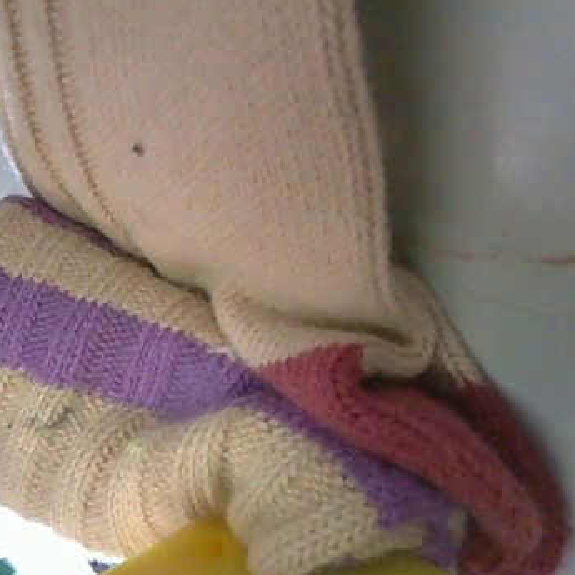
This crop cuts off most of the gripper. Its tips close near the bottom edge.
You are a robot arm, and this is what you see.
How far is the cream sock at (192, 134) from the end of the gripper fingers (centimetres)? About 5.9 centimetres
